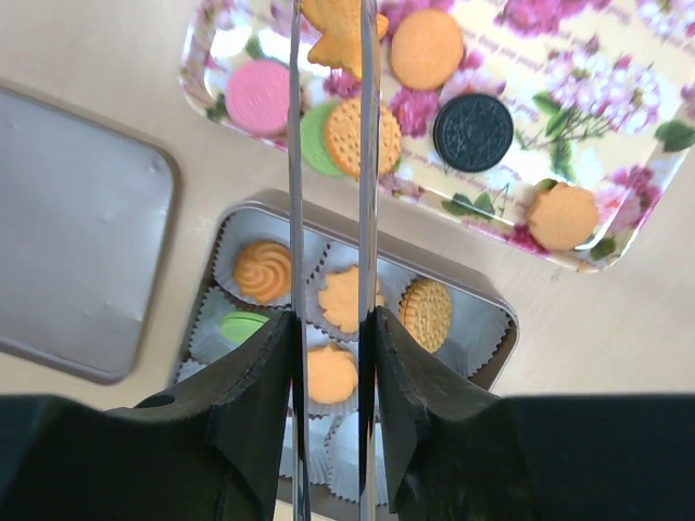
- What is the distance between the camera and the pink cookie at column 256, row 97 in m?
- approx. 0.252m
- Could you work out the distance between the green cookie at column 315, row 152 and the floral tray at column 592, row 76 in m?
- approx. 0.170m
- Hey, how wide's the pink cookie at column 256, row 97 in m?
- approx. 0.036m
